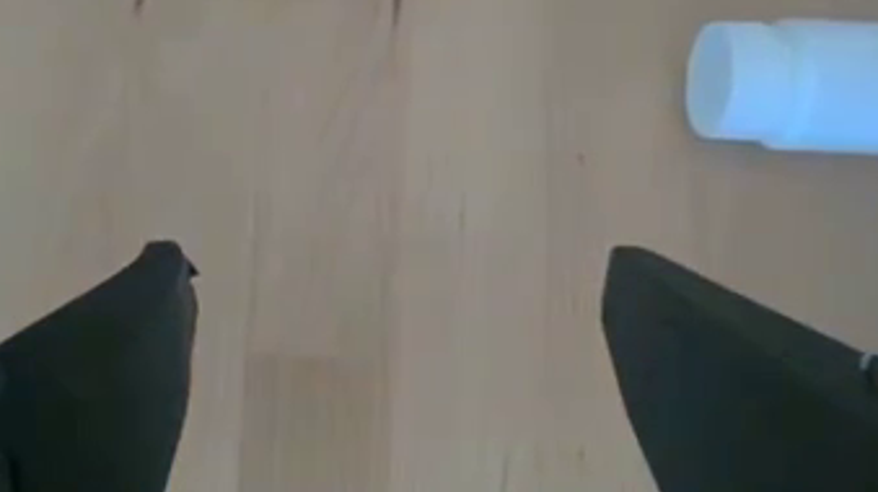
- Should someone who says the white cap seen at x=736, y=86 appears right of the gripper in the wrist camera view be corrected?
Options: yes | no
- no
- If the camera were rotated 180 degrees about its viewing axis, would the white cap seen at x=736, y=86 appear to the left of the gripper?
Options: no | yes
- yes
